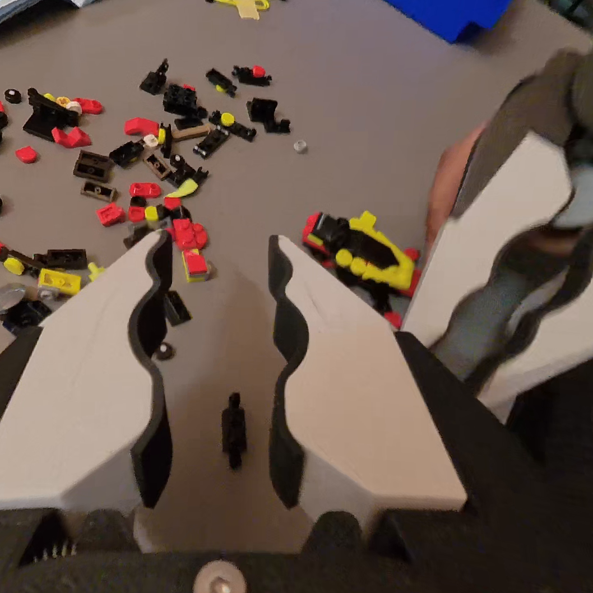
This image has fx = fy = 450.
The distance from the camera to the grey table at column 360, row 71 is 35.2 cm.
The distance from the camera to point column 501, row 417 is 24.6 cm.
The distance from the camera to the partly built model at column 365, row 254 is 23.1 cm.
The distance from the camera to point column 277, row 366 is 20.7 cm.
The distance from the camera to point column 266, row 34 is 32.9 cm.
The distance from the camera to point column 534, row 519 is 6.8 cm.
The camera is separated from point column 505, row 52 by 46.3 cm.
